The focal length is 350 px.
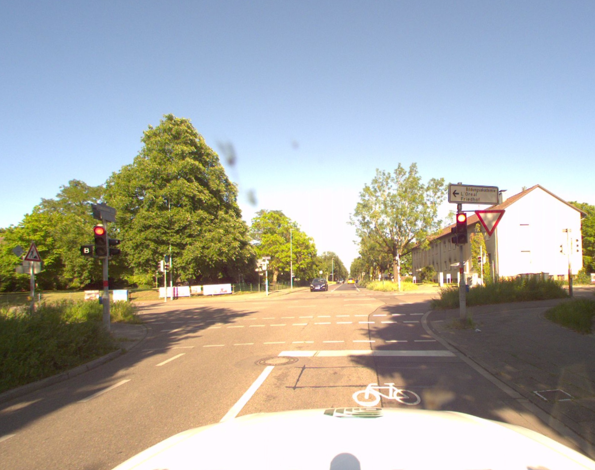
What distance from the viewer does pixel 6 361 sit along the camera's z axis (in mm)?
5986

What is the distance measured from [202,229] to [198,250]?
10.2ft

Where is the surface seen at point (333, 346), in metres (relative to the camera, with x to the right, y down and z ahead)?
(0.79, 2.38, 7.43)

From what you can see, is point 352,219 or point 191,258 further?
point 352,219

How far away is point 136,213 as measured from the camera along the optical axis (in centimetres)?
3256

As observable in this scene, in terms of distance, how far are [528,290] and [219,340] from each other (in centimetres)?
1176

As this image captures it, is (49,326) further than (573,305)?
No

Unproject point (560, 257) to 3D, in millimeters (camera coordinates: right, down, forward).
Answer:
(27209, 2131, 33237)

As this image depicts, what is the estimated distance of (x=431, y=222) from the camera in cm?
3888

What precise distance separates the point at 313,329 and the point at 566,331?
6266mm

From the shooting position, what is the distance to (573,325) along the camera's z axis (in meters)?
7.26

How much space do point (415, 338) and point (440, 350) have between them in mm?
1301

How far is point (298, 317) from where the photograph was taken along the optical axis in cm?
1304

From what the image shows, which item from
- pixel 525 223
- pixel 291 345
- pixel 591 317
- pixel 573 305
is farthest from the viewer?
pixel 525 223

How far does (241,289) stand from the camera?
3613 centimetres

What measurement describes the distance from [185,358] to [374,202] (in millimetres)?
34921

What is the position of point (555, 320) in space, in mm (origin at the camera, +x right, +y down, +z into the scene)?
(6598, 2130, 8074)

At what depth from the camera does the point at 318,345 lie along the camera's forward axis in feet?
24.5

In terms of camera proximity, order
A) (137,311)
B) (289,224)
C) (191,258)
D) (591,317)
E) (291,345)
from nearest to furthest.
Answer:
(291,345) < (591,317) < (137,311) < (191,258) < (289,224)

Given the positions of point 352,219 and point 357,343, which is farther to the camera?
point 352,219

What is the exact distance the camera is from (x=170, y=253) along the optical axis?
3182 cm

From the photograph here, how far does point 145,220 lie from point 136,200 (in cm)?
250

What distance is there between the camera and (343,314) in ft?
44.3
